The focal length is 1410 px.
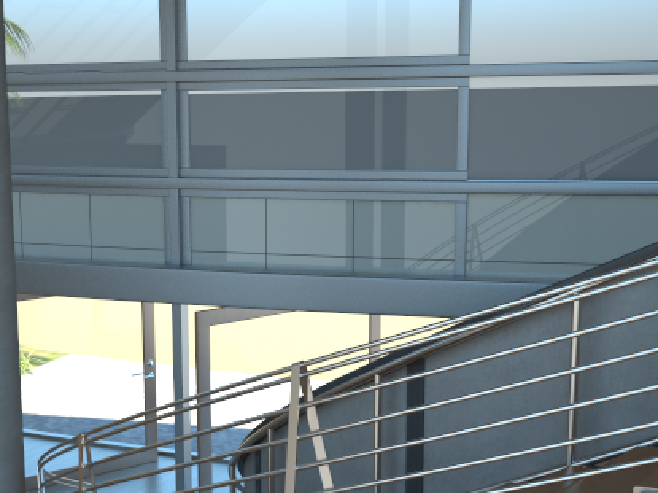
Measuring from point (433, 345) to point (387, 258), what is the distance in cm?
512

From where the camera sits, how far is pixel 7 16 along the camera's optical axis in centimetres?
1250

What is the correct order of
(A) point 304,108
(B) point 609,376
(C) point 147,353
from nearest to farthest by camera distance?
(B) point 609,376 < (A) point 304,108 < (C) point 147,353

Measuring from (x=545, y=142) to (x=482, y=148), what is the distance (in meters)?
0.48

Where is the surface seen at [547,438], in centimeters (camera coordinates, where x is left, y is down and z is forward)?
(-93, 82, 609)

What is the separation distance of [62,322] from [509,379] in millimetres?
7851

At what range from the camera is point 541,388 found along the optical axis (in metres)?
6.09

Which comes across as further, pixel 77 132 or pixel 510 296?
pixel 77 132

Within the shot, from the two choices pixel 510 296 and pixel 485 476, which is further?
pixel 510 296

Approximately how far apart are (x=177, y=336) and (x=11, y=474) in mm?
3935

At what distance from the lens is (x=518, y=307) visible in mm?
6083

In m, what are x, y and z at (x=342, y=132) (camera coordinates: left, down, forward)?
(-0.10, -0.90, 11.45)

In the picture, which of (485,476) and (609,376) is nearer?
(609,376)

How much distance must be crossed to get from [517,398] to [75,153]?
7050 millimetres

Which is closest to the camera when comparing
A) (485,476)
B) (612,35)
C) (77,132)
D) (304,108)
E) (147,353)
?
(485,476)

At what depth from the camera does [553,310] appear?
602 cm

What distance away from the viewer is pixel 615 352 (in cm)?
586

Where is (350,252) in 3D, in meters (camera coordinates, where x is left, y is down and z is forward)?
(-0.17, 0.05, 11.53)

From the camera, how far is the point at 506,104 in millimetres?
11048

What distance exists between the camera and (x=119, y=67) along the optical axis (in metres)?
12.1

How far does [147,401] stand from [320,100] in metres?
4.16

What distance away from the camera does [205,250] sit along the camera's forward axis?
12.0 meters

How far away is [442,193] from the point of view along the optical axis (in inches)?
441
